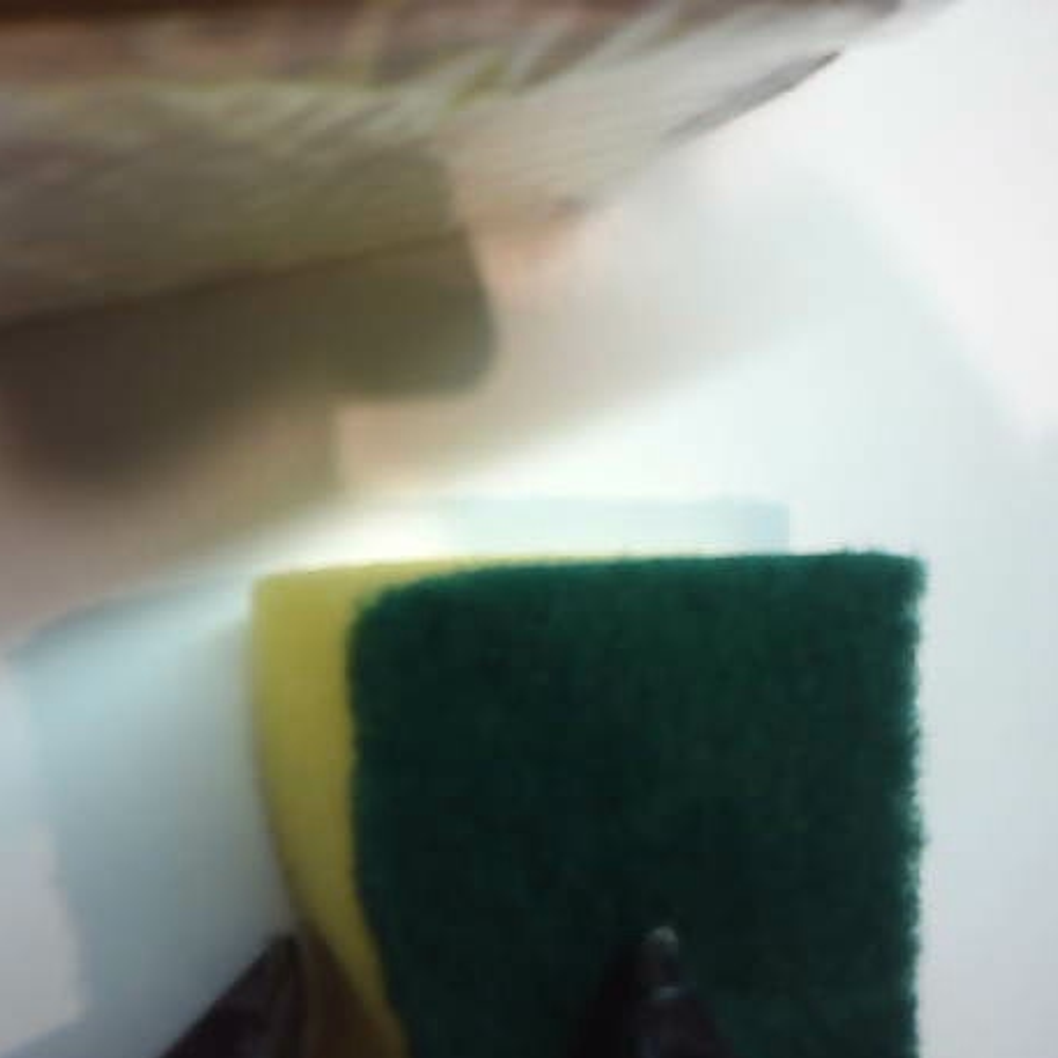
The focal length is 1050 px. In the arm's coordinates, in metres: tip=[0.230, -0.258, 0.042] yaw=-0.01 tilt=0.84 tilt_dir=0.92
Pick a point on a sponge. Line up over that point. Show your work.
Sponge: at (531, 765)
Going straight down, the gripper lands at: (465, 979)
Gap right in the picture: about -0.001 m
Gap up in the picture: about 0.019 m
Picture right, in the arm's axes = (cos(yaw), sin(yaw)) = (cos(-0.01), sin(-0.01)) = (1.000, -0.010)
Picture up, in the arm's axes = (-sin(yaw), cos(yaw)) = (0.010, 1.000)
Move = gap right * picture right + gap up * picture up = -0.001 * (1.000, -0.010) + 0.019 * (0.010, 1.000) = (-0.001, 0.019) m
Target = tip + move = (0.230, -0.258) + (-0.001, 0.019) = (0.229, -0.239) m
Distance to move = sqrt((-0.001)^2 + 0.019^2) = 0.019 m
Lined up to begin with (within 0.02 m)? 0.019 < 0.02, so yes
